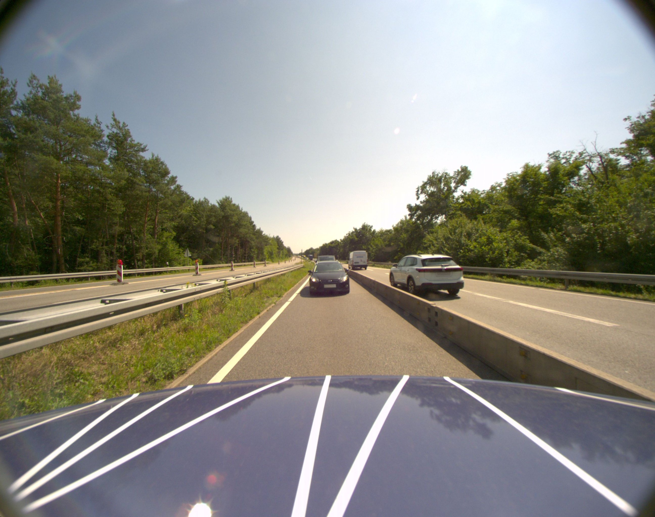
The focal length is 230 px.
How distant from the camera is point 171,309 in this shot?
446cm

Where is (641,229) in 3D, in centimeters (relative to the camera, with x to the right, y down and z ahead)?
(1577, -157, 1159)

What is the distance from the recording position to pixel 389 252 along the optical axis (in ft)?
225

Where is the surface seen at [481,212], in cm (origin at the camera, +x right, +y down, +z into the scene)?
(2055, -652, 3106)

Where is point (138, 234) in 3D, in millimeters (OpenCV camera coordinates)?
(-27742, -3801, 33551)

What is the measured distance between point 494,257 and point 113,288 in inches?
1029

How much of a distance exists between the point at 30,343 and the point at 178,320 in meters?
2.65

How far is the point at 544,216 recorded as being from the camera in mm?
24652

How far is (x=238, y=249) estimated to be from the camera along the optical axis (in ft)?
202

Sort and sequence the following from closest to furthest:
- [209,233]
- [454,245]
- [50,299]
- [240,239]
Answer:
1. [50,299]
2. [454,245]
3. [209,233]
4. [240,239]

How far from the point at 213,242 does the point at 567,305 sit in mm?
53484

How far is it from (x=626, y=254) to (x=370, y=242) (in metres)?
57.8

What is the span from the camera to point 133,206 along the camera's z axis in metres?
28.1

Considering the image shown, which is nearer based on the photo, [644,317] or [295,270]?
[644,317]

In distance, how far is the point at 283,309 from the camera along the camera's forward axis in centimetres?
782

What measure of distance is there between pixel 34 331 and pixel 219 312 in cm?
342

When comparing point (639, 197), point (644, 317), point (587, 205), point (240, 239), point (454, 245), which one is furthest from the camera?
point (240, 239)

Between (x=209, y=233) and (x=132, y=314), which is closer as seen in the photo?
(x=132, y=314)

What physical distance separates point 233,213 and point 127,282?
110 feet

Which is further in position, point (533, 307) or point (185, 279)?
point (185, 279)

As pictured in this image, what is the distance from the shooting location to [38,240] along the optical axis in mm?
20722

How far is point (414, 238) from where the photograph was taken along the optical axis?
4696 cm

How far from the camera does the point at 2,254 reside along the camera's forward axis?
17.9 meters
